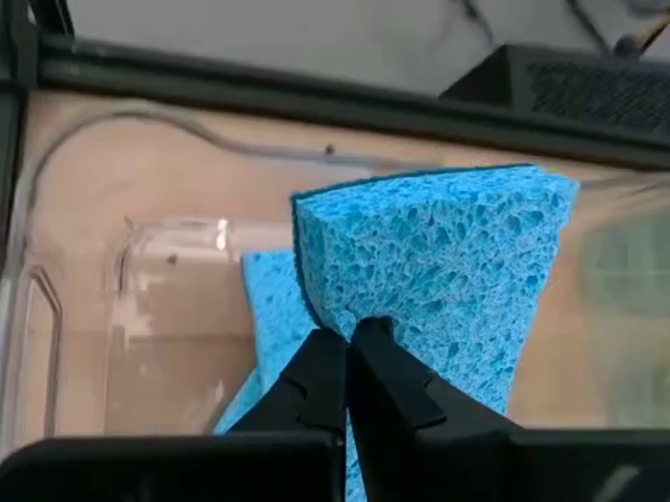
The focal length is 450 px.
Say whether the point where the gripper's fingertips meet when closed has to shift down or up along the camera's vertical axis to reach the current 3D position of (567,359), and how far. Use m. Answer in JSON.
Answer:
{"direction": "down", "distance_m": 0.046}

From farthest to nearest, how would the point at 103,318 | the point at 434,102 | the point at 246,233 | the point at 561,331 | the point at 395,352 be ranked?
the point at 561,331, the point at 434,102, the point at 246,233, the point at 103,318, the point at 395,352

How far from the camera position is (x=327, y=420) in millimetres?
61

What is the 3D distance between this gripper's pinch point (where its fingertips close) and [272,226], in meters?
0.131

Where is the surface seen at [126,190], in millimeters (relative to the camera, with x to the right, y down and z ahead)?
(-101, -29, 210)

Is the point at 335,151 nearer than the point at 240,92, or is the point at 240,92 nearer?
the point at 240,92

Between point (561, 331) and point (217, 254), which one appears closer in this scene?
point (217, 254)

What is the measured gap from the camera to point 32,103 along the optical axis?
0.638 ft

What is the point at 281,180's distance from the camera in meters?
0.236

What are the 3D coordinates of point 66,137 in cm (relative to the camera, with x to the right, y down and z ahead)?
(-12.7, -5.4, 20.2)

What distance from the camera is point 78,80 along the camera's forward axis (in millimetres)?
195

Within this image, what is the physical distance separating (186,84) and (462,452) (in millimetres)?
212

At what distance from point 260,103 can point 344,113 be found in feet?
0.147

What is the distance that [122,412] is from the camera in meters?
0.199

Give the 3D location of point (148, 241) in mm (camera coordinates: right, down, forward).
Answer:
(-90, -4, 211)

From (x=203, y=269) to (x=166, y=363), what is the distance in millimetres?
48

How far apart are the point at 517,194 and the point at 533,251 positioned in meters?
0.017

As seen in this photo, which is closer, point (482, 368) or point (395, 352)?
point (395, 352)

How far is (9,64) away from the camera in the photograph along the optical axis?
174 millimetres

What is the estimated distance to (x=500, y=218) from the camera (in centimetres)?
10.2

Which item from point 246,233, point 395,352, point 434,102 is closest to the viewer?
point 395,352

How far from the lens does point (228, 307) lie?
8.68 inches

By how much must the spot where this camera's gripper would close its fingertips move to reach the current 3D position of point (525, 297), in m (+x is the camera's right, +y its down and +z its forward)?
(0.046, -0.009, 0.005)

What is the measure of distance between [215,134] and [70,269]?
3.78 inches

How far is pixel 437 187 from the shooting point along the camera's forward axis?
0.102 metres

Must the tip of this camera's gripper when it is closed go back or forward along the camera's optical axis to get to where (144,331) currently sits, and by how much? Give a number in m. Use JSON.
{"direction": "forward", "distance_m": 0.096}

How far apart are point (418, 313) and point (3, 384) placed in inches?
7.29
